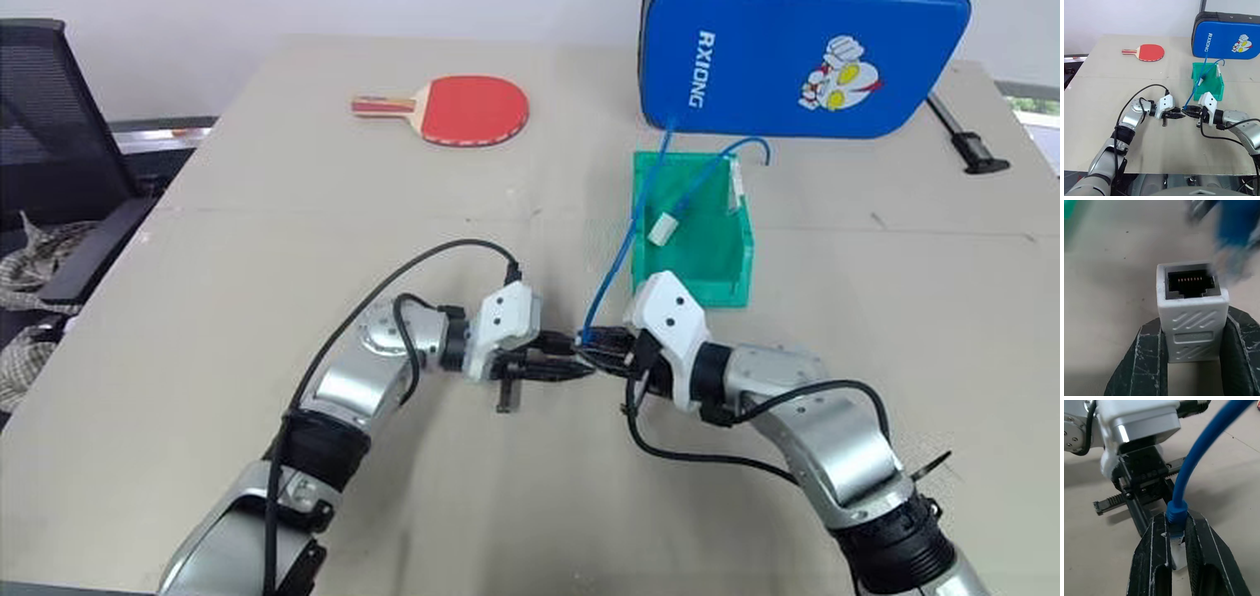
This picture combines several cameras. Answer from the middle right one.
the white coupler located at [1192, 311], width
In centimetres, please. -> 2cm
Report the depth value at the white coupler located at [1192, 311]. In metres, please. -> 0.08m
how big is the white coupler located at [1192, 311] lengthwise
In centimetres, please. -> 4cm
